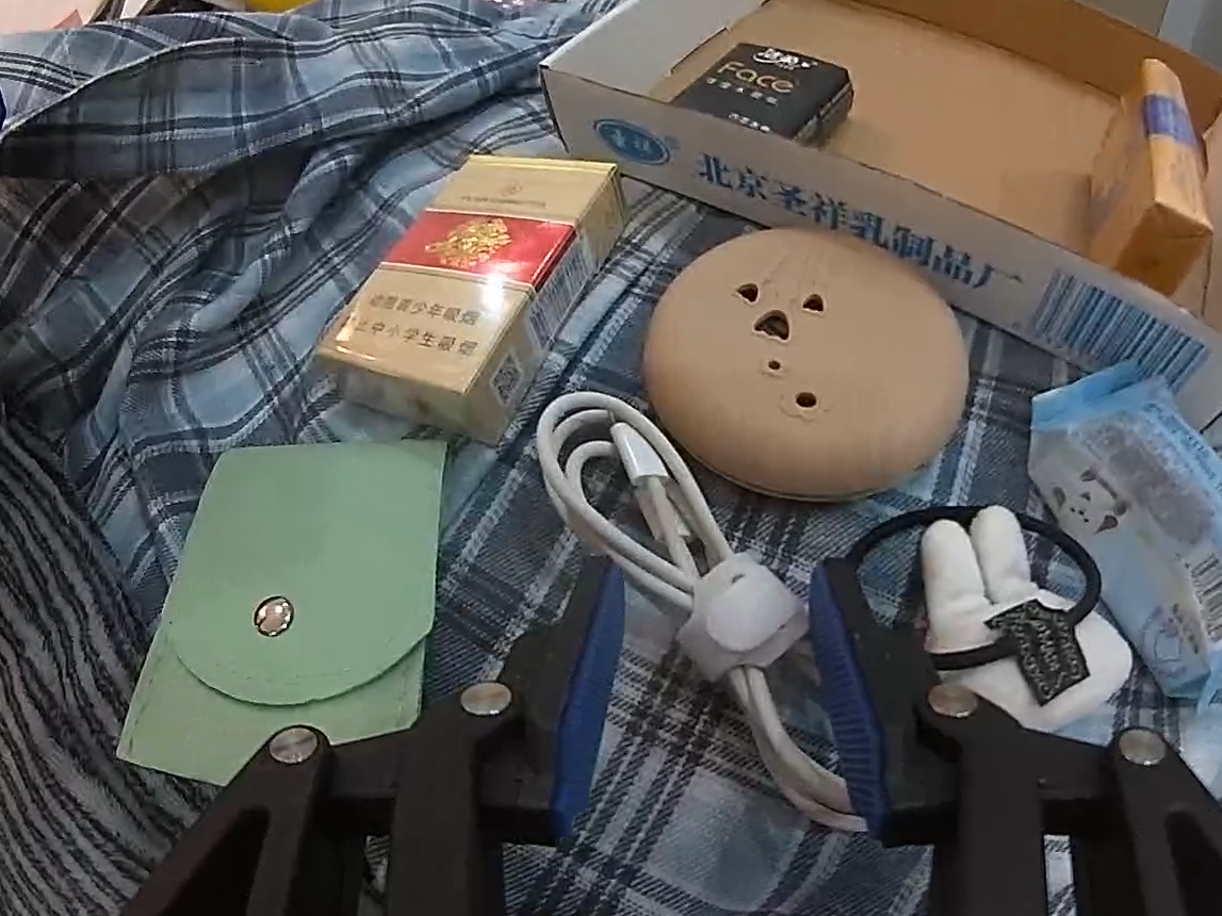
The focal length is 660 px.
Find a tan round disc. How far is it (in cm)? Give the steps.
Position in the image: (807, 362)
Opposite edges: (648, 335), (964, 396)
Size in the image = √((964 - 648)² + (396 - 335)²) = 322 px
True size ≈ 7.9 cm
Distance from the camera = focal length · true size / size in the image = 660 · 7.9 / 322 = 16.2 cm
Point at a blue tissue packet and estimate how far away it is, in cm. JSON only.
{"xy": [1179, 540], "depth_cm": 11.5}
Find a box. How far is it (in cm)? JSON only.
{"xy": [990, 83], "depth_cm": 24.4}
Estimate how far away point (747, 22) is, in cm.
27.5
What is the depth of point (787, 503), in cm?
15.2
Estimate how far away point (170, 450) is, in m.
0.144
